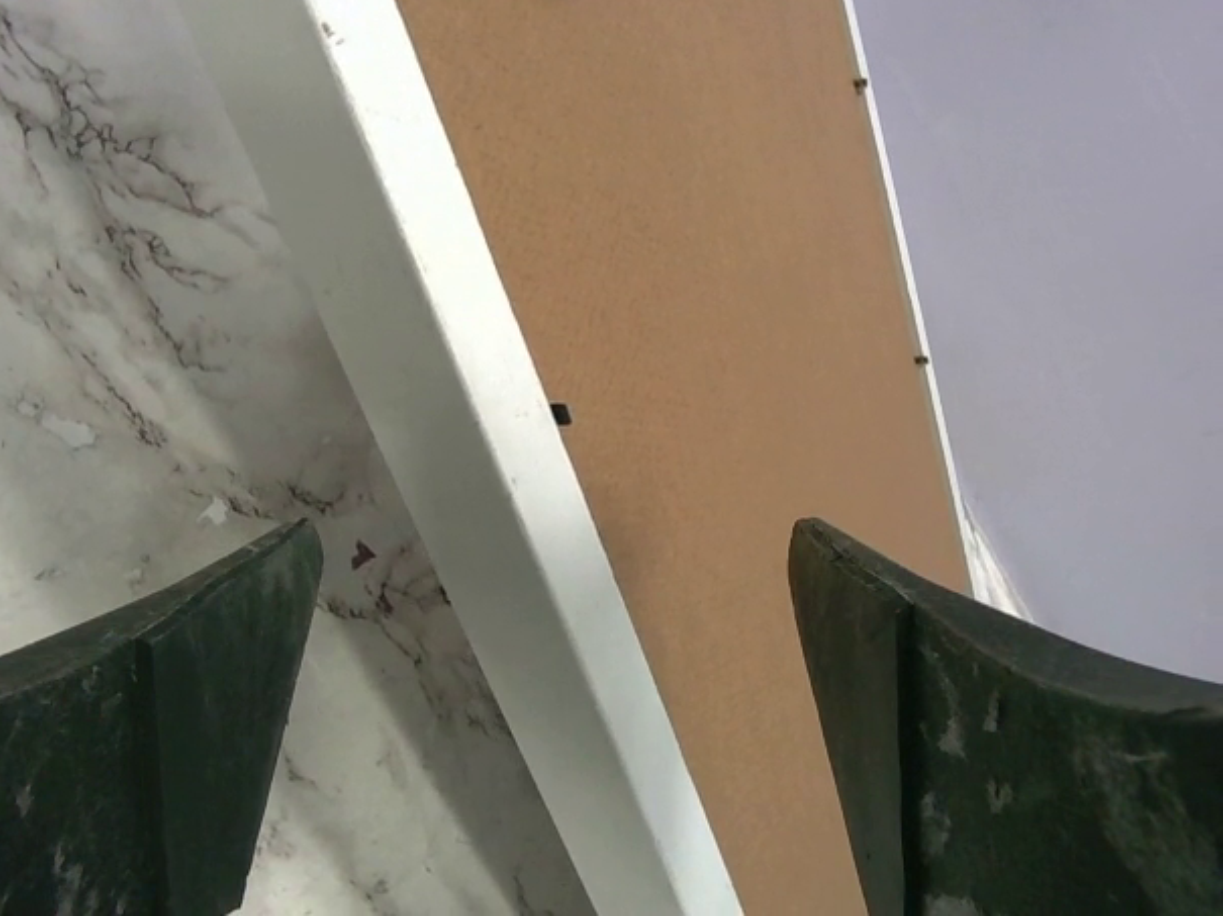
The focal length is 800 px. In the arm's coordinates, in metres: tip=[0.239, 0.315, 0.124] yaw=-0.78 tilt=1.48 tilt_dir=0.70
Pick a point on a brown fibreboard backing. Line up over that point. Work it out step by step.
Brown fibreboard backing: pixel (653, 116)
Going straight down, the gripper lands at: (551, 540)
Offset right in the image ≈ 0.011 m
Offset up in the image ≈ 0.112 m
Image right, in the arm's axes = (cos(yaw), sin(yaw)) = (cos(-0.78), sin(-0.78)) = (0.711, -0.703)
Image up, in the arm's axes = (-sin(yaw), cos(yaw)) = (0.703, 0.711)
Move = offset right · image right + offset up · image up = 0.011 · (0.711, -0.703) + 0.112 · (0.703, 0.711) = (0.087, 0.072) m
Goal = tip + move = (0.239, 0.315) + (0.087, 0.072) = (0.326, 0.387) m
Distance to move = √(0.087² + 0.072²) = 0.113 m
Lined up already (within 0.02 m)? 0.113 ≥ 0.02, so no
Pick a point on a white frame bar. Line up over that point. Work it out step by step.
White frame bar: pixel (296, 25)
Going straight down, the gripper lands at: (551, 540)
Offset right in the image ≈ -0.075 m
Offset up in the image ≈ 0.045 m
Image right, in the arm's axes = (cos(yaw), sin(yaw)) = (cos(-0.78), sin(-0.78)) = (0.711, -0.703)
Image up, in the arm's axes = (-sin(yaw), cos(yaw)) = (0.703, 0.711)
Move = offset right · image right + offset up · image up = -0.075 · (0.711, -0.703) + 0.045 · (0.703, 0.711) = (-0.022, 0.085) m
Goal = tip + move = (0.239, 0.315) + (-0.022, 0.085) = (0.217, 0.400) m
Distance to move = √((-0.022)² + 0.085²) = 0.088 m
Lined up already (within 0.02 m)? 0.088 ≥ 0.02, so no
